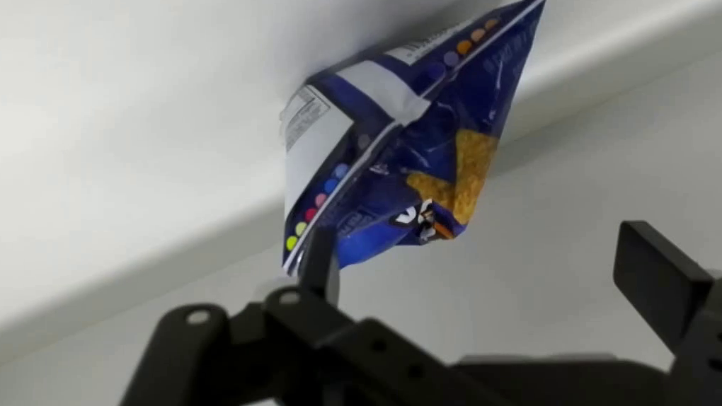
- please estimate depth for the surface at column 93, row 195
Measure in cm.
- 25 centimetres
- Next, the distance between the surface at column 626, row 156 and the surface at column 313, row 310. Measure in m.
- 0.31 metres
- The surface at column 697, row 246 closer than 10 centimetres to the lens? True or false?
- false
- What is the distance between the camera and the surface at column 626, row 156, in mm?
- 347 millimetres
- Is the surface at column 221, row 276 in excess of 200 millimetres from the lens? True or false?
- true
